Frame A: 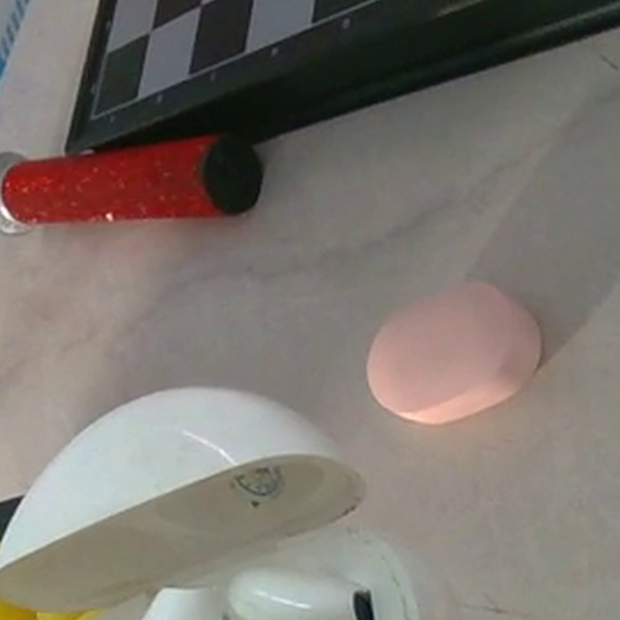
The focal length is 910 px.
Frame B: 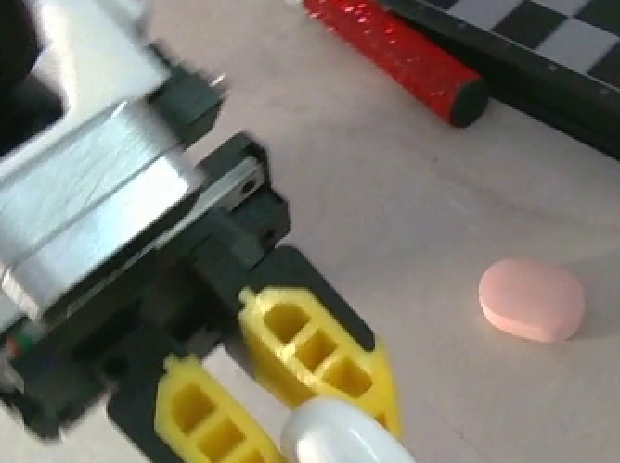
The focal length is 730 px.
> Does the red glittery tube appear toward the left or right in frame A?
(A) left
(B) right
A
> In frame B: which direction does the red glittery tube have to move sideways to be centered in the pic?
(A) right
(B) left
B
